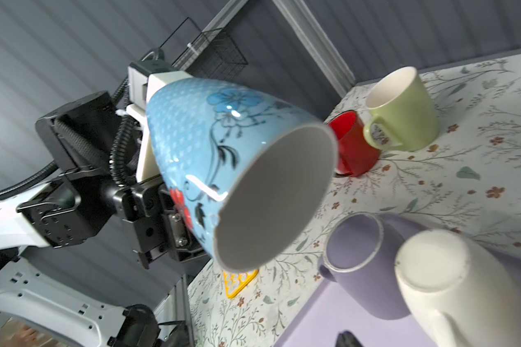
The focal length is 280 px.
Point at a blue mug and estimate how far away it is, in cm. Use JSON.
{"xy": [244, 153], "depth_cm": 10.5}
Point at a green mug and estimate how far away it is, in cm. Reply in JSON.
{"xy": [398, 102], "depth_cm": 39.6}
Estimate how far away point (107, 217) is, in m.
0.308
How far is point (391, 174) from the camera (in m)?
0.458
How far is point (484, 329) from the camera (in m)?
0.193
